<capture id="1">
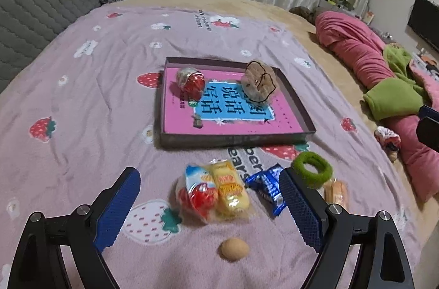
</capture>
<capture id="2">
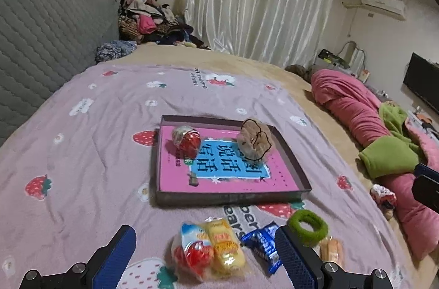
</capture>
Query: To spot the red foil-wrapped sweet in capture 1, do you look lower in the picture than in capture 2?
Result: no
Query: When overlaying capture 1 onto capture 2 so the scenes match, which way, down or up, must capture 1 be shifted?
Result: down
